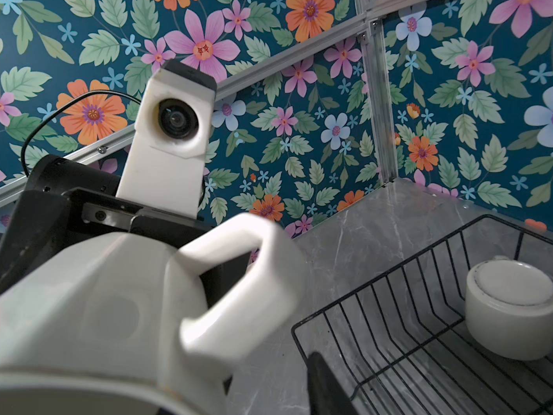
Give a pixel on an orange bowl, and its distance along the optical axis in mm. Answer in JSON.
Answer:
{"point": null, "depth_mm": null}
Is a cream mug visible? Answer in JSON.
Answer:
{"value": true}
